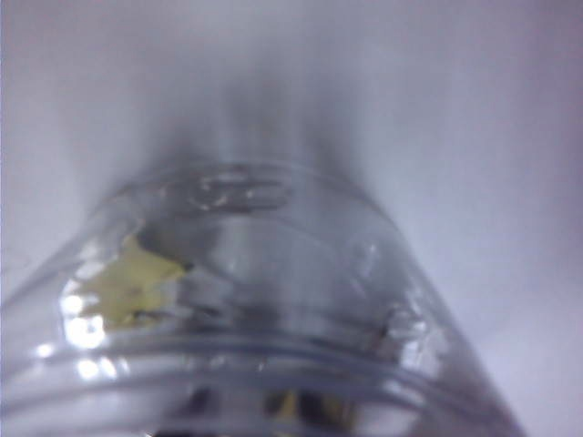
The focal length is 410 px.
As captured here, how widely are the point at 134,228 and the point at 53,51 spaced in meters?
0.046

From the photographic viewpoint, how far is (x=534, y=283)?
0.108 metres

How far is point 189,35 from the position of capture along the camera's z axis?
81mm

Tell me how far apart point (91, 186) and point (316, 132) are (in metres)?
0.052

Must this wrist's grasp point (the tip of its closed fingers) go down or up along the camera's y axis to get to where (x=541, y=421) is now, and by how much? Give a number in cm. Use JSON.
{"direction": "down", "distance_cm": 2.6}

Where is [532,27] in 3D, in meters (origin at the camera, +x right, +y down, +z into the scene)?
(0.047, -0.038, 0.083)

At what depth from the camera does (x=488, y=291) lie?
0.109 m

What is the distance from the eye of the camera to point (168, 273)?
0.116 m

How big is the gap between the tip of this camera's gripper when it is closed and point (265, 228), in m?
0.039

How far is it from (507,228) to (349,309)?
49mm

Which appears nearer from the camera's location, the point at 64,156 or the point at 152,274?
the point at 64,156

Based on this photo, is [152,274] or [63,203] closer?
[63,203]

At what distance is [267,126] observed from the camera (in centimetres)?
8.9

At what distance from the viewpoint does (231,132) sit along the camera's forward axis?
0.089m

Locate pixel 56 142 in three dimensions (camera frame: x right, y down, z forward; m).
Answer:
(-0.052, -0.016, 0.089)

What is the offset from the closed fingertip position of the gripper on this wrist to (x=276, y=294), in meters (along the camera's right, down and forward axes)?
(0.002, -0.016, 0.028)

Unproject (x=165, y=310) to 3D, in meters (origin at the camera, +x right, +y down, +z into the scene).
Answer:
(-0.038, 0.026, 0.119)

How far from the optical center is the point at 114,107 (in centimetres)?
8.6

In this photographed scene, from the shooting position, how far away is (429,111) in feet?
0.292

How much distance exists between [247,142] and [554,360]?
0.351 ft

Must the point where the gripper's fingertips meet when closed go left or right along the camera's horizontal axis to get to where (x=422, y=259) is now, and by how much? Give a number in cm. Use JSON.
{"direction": "right", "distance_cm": 4.0}

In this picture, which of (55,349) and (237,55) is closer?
(237,55)

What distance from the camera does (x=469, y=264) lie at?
0.345 ft
